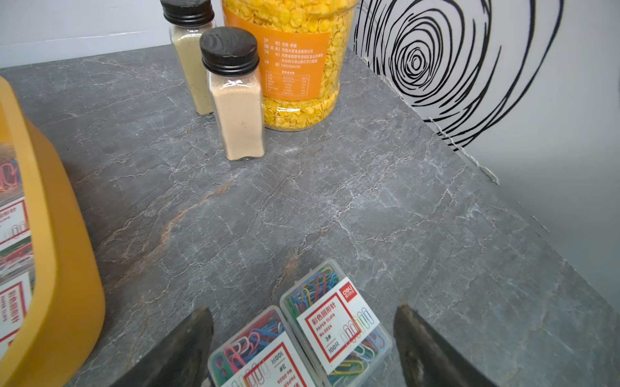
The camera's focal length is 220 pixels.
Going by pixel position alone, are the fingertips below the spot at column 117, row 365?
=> no
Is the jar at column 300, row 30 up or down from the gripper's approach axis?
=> up
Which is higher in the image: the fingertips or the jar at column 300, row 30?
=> the jar at column 300, row 30
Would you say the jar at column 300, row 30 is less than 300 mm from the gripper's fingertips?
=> yes
